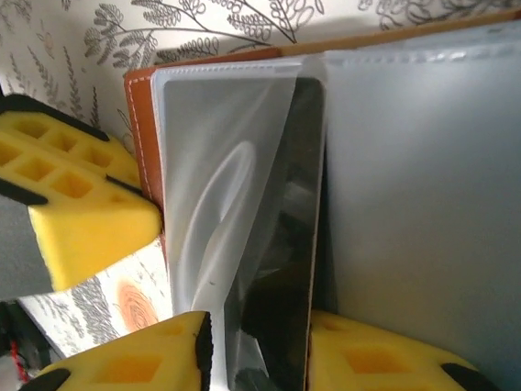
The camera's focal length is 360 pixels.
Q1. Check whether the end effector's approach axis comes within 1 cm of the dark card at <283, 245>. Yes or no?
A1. No.

